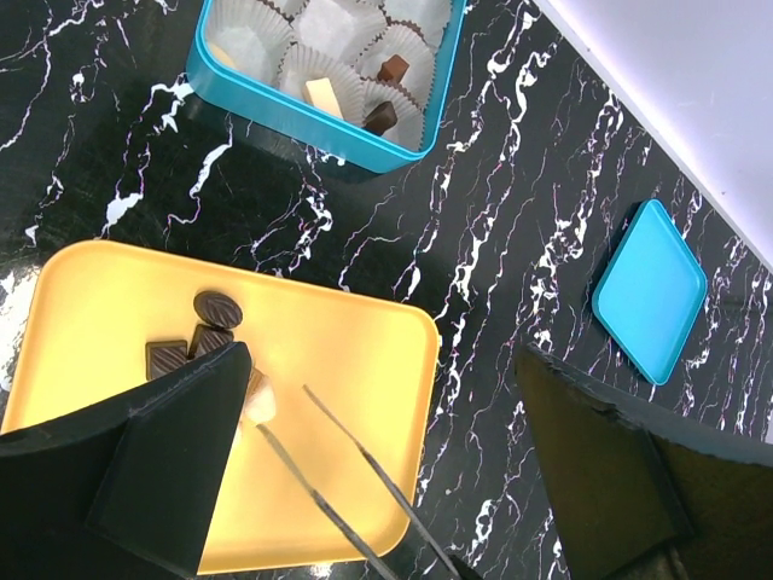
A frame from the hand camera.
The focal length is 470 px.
<question>How far is the ridged brown chocolate @ (x=215, y=308) beyond where the jaws currently end, along the gripper axis?
A: 12.7 cm
B: 7.4 cm</question>
<answer>A</answer>
<question>How much more forward travel do the fingers need to be level with the orange tray @ (x=109, y=296)?
A: 7.1 cm
B: 19.4 cm
C: 4.3 cm
D: 11.8 cm</question>
<answer>D</answer>
<question>gripper has to go left to reach the ridged brown chocolate @ (x=215, y=308)?
A: Yes
B: No</question>
<answer>A</answer>
